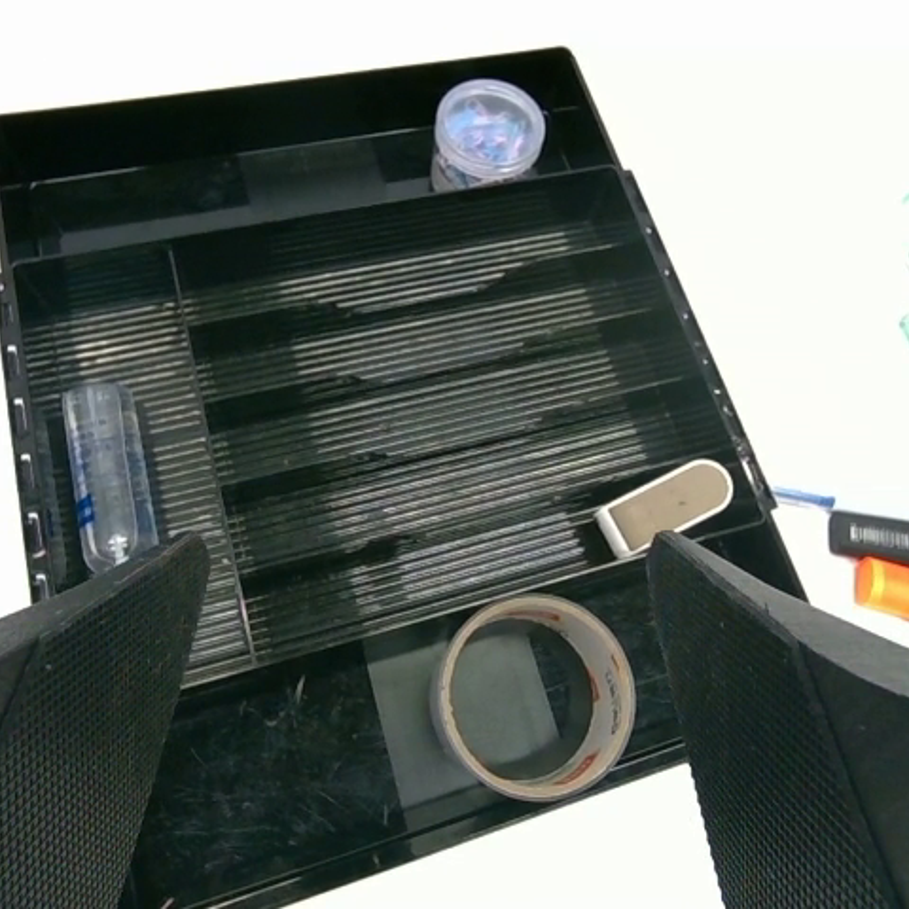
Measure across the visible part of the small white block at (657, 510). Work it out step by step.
Real size ~ 6.7 cm
Edges: (606, 537), (729, 474)
Size in pixels = sqrt((729 - 606)**2 + (537 - 474)**2) = 138 px
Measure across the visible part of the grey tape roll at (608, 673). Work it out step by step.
Real size ~ 8.5 cm
Edges: (490, 789), (582, 606)
Size in pixels = sqrt((582 - 490)**2 + (789 - 606)**2) = 205 px
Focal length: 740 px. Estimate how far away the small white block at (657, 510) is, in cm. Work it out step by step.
Distance = focal length * real size / size in pixels = 740 * 6.7 / 138 = 35.9 cm
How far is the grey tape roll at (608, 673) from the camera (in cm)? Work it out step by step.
Distance = focal length * real size / size in pixels = 740 * 8.5 / 205 = 30.7 cm
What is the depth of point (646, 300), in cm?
40.2
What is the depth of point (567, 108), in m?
0.445
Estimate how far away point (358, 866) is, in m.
0.304
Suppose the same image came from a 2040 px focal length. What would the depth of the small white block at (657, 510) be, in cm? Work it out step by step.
Distance = focal length * real size / size in pixels = 2040 * 6.7 / 138 = 99.0 cm
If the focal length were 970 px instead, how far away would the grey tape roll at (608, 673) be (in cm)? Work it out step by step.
Distance = focal length * real size / size in pixels = 970 * 8.5 / 205 = 40.2 cm
